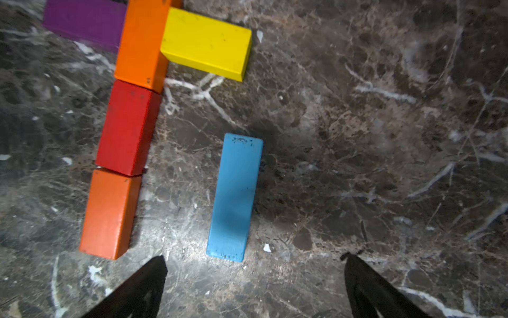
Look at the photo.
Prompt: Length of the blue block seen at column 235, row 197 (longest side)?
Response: I'd say 3.4 inches.

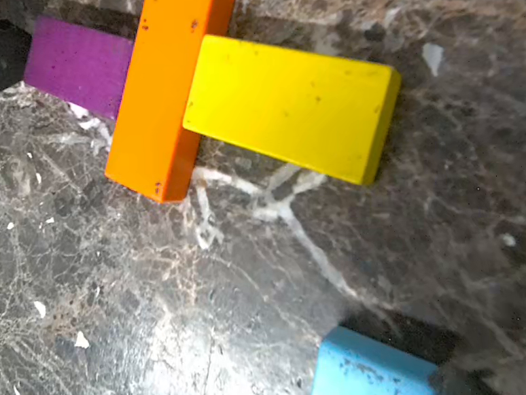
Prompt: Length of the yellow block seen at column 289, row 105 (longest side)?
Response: I'd say 2.4 inches.

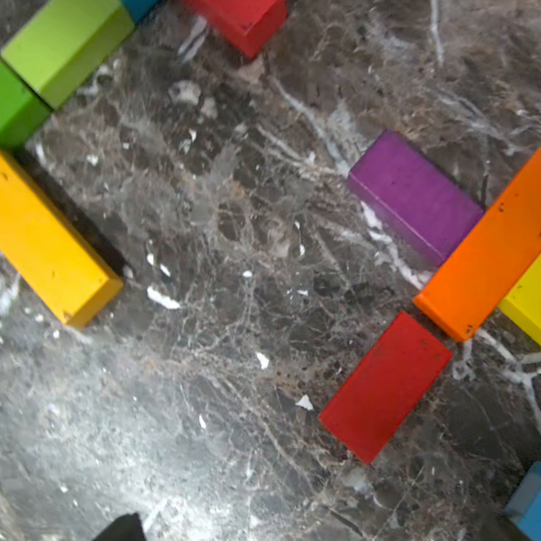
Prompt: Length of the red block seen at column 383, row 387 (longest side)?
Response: I'd say 2.4 inches.

